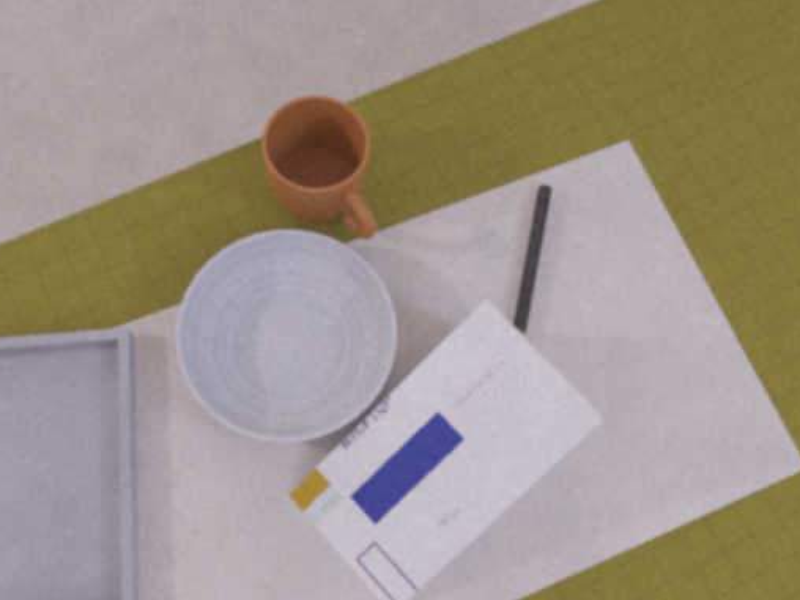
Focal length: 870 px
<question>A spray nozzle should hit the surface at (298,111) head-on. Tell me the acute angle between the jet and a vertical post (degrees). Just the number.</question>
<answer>88</answer>
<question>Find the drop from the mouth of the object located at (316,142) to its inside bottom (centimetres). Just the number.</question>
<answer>6.4</answer>
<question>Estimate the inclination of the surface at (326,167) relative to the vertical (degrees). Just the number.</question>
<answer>90</answer>
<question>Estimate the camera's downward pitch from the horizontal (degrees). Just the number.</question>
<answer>72</answer>
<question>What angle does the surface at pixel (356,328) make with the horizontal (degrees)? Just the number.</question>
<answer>32</answer>
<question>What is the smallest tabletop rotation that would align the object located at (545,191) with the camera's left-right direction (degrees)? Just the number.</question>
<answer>78</answer>
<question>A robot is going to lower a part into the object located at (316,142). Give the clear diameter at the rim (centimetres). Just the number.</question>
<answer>6.9</answer>
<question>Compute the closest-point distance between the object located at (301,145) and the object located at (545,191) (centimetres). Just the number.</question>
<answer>11.6</answer>
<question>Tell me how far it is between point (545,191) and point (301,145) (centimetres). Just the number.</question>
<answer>18.9</answer>
